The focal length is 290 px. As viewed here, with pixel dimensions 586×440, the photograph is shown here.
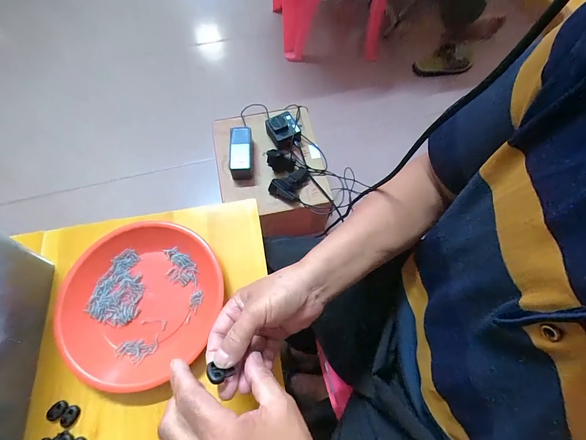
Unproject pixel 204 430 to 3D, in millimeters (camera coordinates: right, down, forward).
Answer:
(-63, 149, 205)

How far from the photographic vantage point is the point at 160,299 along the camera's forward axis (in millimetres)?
376

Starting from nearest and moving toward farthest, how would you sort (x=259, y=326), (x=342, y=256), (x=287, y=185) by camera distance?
(x=259, y=326), (x=342, y=256), (x=287, y=185)

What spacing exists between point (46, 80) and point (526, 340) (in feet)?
4.284

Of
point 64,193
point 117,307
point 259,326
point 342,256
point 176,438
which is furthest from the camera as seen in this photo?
point 64,193

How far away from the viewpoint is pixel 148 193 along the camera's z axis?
112.0 centimetres

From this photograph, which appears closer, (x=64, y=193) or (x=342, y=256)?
(x=342, y=256)

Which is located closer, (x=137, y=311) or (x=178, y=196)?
(x=137, y=311)

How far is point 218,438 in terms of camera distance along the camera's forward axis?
7.93 inches

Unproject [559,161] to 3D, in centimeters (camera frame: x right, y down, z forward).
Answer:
(18.1, -4.0, 19.7)

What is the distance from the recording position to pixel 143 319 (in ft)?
1.204

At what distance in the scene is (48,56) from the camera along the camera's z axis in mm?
935

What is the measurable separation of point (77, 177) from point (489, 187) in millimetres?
1197

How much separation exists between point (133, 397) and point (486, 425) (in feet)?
1.194

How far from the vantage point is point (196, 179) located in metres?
1.135

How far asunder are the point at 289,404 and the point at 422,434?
23.5 centimetres

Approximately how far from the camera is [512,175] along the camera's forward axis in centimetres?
23.0

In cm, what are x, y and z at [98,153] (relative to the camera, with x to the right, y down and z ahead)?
(-65.0, -22.0, 96.6)

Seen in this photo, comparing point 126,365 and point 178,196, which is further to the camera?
point 178,196

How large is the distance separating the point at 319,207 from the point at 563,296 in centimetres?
56.3

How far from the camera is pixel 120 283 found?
375 millimetres

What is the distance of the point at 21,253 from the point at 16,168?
0.860 meters

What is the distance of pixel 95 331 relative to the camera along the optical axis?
14.00 inches
